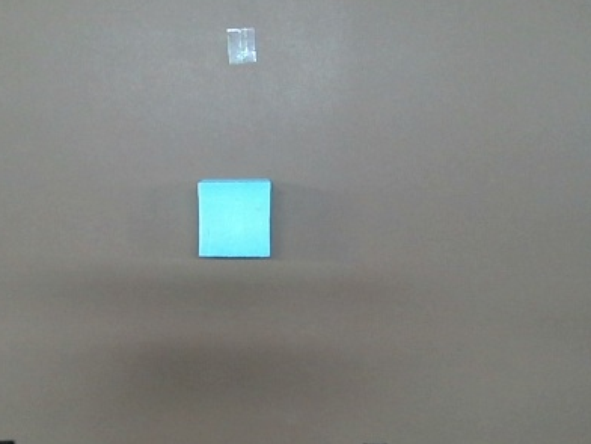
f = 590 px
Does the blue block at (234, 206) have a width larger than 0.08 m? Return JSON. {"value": false}
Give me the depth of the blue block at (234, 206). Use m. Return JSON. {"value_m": 0.493}
